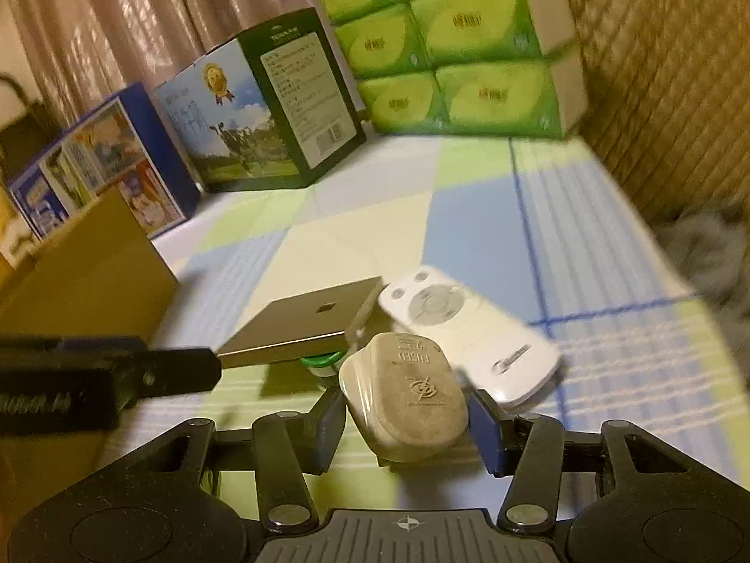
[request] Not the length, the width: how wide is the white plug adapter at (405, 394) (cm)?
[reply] 3.8 cm, roughly.
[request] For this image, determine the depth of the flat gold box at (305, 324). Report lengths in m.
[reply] It's about 0.221 m away.
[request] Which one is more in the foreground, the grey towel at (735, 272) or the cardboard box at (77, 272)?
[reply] The cardboard box, it seems.
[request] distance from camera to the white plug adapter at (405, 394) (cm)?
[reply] Maybe 12.6 cm.
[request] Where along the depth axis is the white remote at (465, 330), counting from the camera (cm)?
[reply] Roughly 20.4 cm.
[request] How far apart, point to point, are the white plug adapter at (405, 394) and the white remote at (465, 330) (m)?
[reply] I get 0.084 m.
